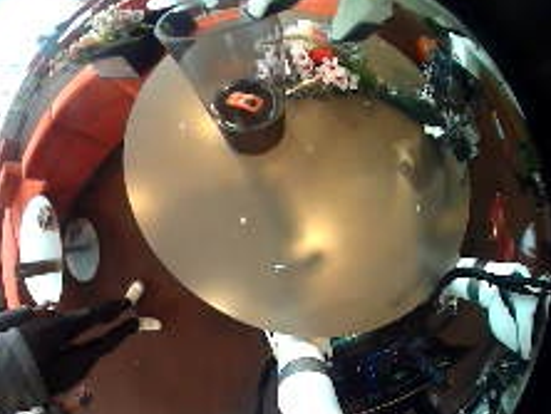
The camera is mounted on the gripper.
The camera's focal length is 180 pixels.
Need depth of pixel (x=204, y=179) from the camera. ~13.9 inches.
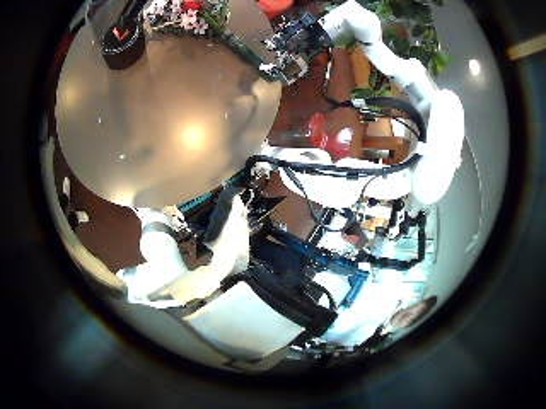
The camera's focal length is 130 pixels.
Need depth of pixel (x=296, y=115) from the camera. ~75.0 inches.
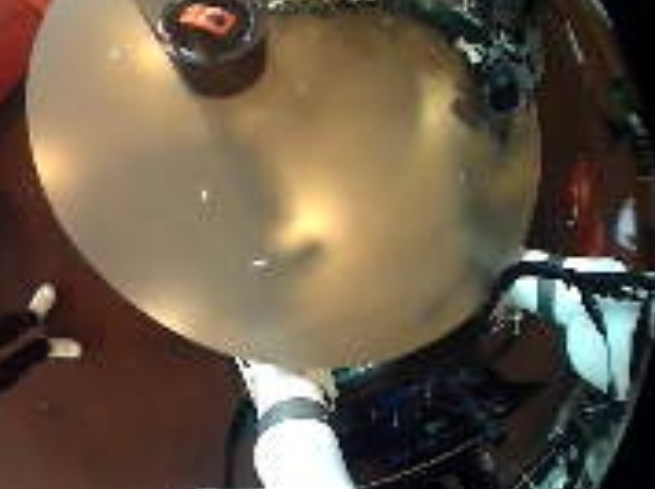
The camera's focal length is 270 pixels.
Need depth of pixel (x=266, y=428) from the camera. ~11.1 inches.
